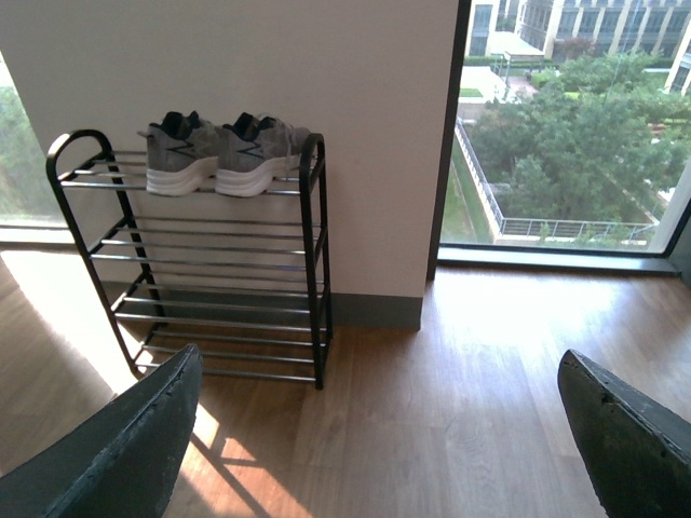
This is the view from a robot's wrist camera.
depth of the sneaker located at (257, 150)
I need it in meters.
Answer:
Around 0.692 m.
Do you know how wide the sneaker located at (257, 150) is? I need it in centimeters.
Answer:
Close to 13.0 cm.
